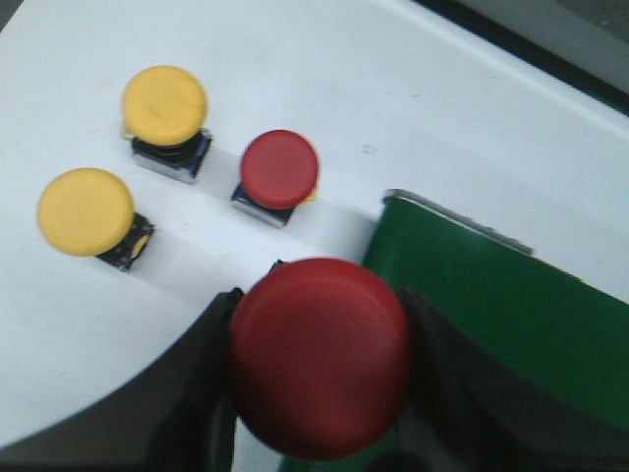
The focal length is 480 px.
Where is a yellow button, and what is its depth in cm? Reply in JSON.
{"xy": [85, 206], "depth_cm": 20.3}
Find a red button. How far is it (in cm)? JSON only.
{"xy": [319, 331], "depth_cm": 9.9}
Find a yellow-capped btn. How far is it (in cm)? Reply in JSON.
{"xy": [164, 98], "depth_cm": 21.8}
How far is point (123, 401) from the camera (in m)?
0.07
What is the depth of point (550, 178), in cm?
33.9
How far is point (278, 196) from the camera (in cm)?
22.0
